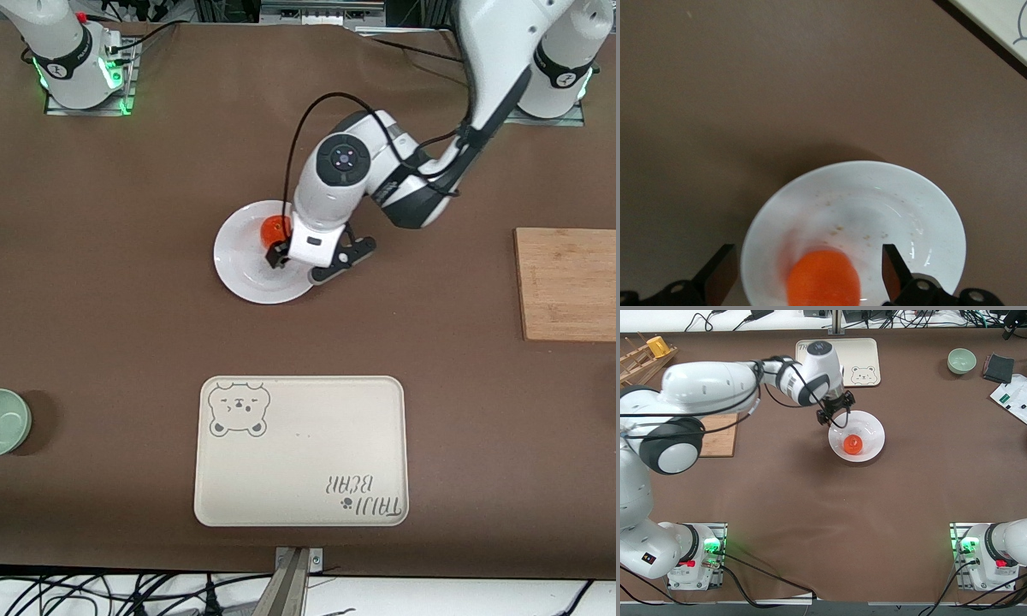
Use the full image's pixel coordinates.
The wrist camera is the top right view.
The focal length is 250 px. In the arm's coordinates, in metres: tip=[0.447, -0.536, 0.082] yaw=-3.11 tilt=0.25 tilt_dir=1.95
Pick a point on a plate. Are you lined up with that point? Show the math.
Plate: pixel (874, 211)
Spot straight below the gripper: (807, 199)
Offset right in the image ≈ 0.068 m
Offset up in the image ≈ -0.023 m
Image right, in the arm's axes = (cos(yaw), sin(yaw)) = (cos(-3.11), sin(-3.11)) = (-1.000, -0.032)
Image up, in the arm's axes = (-sin(yaw), cos(yaw)) = (0.032, -1.000)
Move = offset right * image right + offset up * image up = 0.068 * (-1.000, -0.032) + (-0.023) * (0.032, -1.000) = (-0.069, 0.021) m
Goal = tip + move = (0.447, -0.536) + (-0.069, 0.021) = (0.378, -0.515) m
Distance to move = sqrt((-0.069)^2 + 0.021^2) = 0.072 m
Lined up (within 0.02 m)? 0.072 >= 0.02, so no
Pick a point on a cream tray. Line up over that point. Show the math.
Cream tray: pixel (1001, 22)
Spot straight below the gripper: (807, 199)
Offset right in the image ≈ 0.185 m
Offset up in the image ≈ 0.152 m
Image right, in the arm's axes = (cos(yaw), sin(yaw)) = (cos(-3.11), sin(-3.11)) = (-1.000, -0.032)
Image up, in the arm's axes = (-sin(yaw), cos(yaw)) = (0.032, -1.000)
Move = offset right * image right + offset up * image up = 0.185 * (-1.000, -0.032) + 0.152 * (0.032, -1.000) = (-0.180, -0.158) m
Goal = tip + move = (0.447, -0.536) + (-0.180, -0.158) = (0.267, -0.694) m
Distance to move = sqrt((-0.180)^2 + (-0.158)^2) = 0.240 m
Lined up before moving (within 0.02 m)? 0.240 >= 0.02, so no
